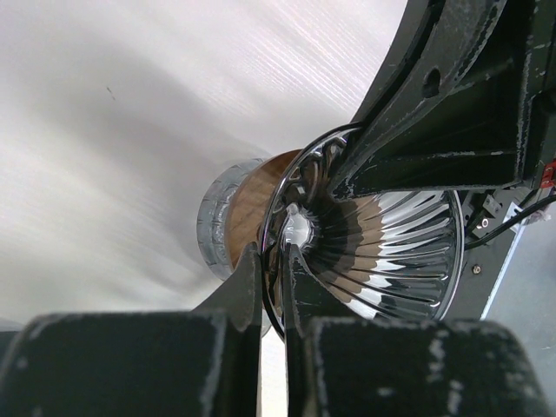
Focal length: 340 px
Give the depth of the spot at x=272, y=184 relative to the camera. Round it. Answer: Roughly 0.18 metres
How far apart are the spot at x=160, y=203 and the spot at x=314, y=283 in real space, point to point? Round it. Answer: Roughly 0.20 metres
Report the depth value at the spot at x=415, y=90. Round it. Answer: Roughly 0.11 metres
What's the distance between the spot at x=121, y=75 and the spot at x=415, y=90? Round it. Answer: Roughly 0.22 metres
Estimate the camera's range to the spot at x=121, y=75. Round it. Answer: Roughly 0.25 metres
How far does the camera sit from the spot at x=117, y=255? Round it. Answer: Roughly 0.25 metres
